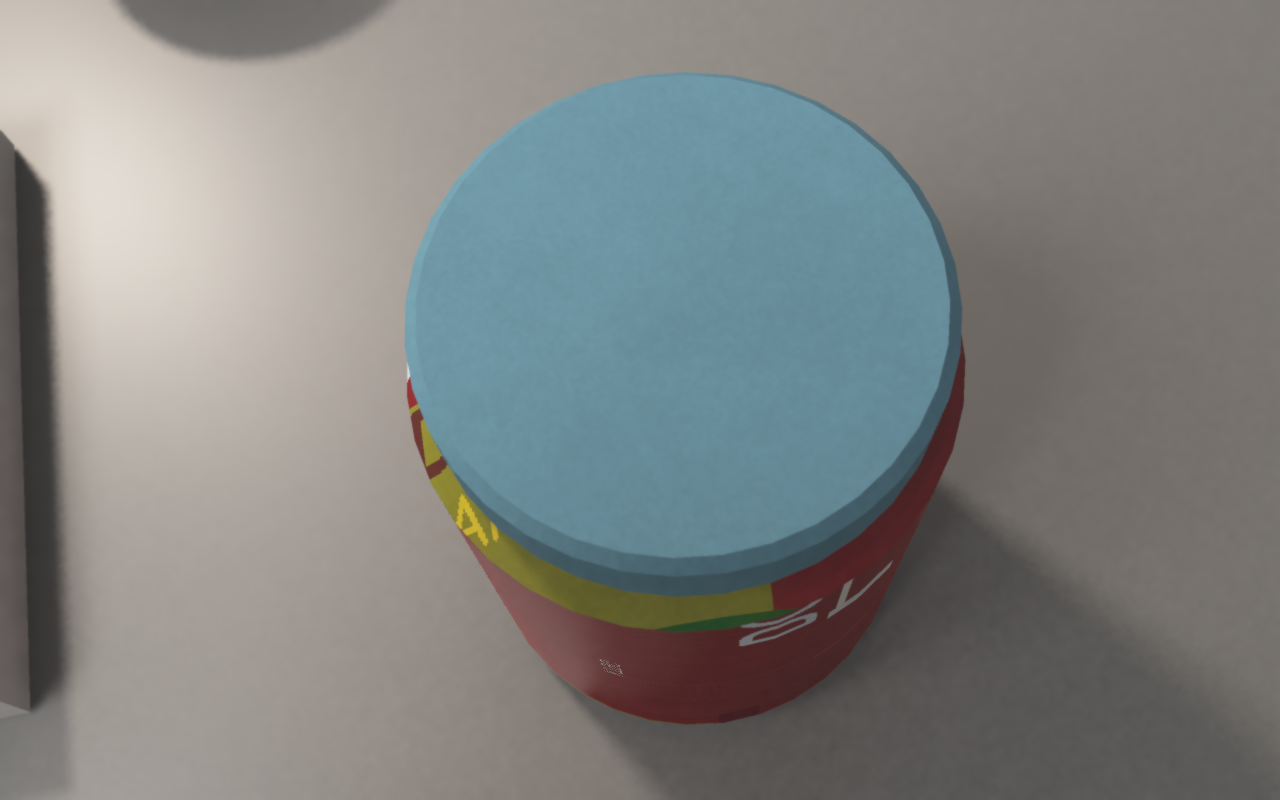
The jar near (686, 385) lies at roughly 18.8 cm from the camera.
The depth of the spot at (605, 712) is 28.3 cm.
The depth of the spot at (1095, 423) is 30.1 cm.
